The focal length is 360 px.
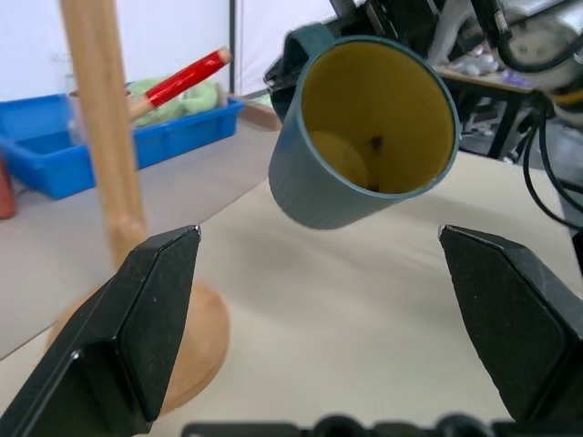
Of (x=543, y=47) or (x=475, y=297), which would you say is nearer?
(x=475, y=297)

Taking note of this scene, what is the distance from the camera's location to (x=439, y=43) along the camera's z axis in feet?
0.741

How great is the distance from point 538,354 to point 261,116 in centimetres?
71.2

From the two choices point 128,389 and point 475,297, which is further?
point 475,297

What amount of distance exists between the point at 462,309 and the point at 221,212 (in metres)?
0.369

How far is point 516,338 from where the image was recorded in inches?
2.74

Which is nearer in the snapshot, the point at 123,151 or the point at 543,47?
the point at 123,151

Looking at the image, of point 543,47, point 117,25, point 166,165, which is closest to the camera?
point 117,25

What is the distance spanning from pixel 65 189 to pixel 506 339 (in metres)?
0.487

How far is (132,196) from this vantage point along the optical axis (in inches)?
7.77

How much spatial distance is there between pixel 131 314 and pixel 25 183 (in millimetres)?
500

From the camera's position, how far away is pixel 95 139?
174 millimetres

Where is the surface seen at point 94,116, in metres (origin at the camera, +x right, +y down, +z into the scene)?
(-0.092, -0.049, 0.168)

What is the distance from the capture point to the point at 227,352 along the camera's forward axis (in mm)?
272

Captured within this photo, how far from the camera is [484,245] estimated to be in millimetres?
82

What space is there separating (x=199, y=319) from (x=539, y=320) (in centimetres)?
26.3

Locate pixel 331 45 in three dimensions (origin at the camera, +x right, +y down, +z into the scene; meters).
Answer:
(0.018, -0.077, 0.157)

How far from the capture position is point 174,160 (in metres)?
0.556

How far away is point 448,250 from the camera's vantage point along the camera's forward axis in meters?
0.099

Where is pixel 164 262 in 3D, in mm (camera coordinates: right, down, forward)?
(-27, 9, 76)

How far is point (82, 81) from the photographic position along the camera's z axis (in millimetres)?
160

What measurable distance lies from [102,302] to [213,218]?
365mm

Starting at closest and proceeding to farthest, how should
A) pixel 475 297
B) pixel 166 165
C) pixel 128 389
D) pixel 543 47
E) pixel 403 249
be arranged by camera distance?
pixel 128 389, pixel 475 297, pixel 543 47, pixel 403 249, pixel 166 165
